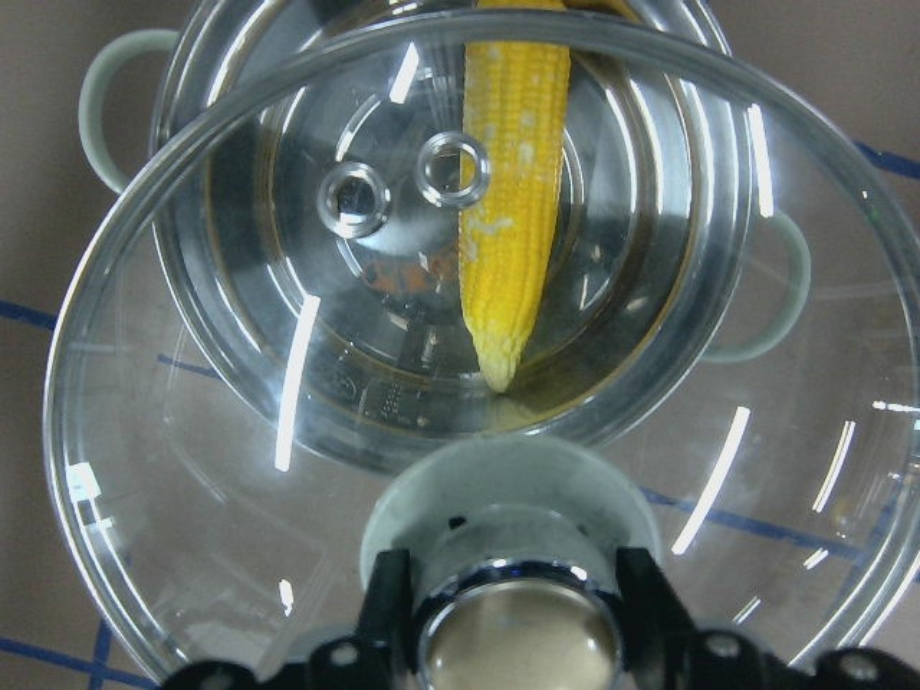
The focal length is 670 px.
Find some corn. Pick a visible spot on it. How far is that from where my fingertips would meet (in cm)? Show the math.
Where the fingertips would meet: pixel (512, 585), depth ≈ 16.0 cm
Corn: pixel (515, 94), depth ≈ 29.0 cm
Ahead = object depth - fingertip depth = 29.0 - 16.0 = 13.0 cm
Right of the fingertips ≈ 1.1 cm
Down from the fingertips ≈ -16.6 cm
Distance = √(ahead² + right² + down²) = √(13.0² + 1.1² + (-16.6)²) = 21.1 cm
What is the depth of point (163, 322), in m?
0.40
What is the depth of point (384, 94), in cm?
34.4
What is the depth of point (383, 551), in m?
0.15
